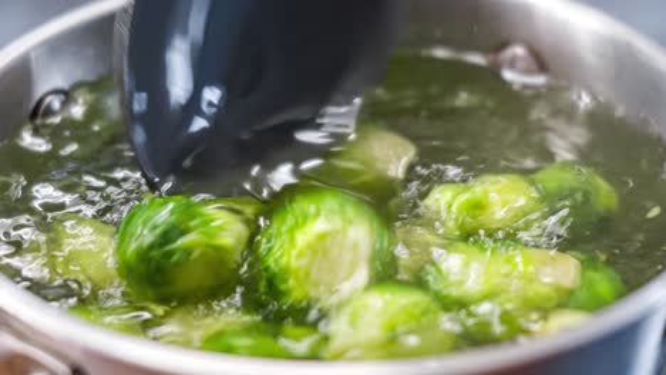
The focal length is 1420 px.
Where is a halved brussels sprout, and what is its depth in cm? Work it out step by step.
Pixel: (181, 247)
Endpoints: (115, 254), (248, 240)
Apparent size = √((248 - 115)² + (254 - 240)²) = 134 px
True size ≈ 3.3 cm
Depth = focal length × true size / apparent size = 1420 × 3.3 / 134 = 35.0 cm
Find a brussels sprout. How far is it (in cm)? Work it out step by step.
Pixel: (501, 274)
Endpoints: (421, 273), (579, 277)
Apparent size = √((579 - 421)² + (277 - 273)²) = 158 px
True size ≈ 3.9 cm
Depth = focal length × true size / apparent size = 1420 × 3.9 / 158 = 35.1 cm
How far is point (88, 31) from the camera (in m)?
0.440
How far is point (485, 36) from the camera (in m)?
0.463
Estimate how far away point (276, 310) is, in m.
0.353
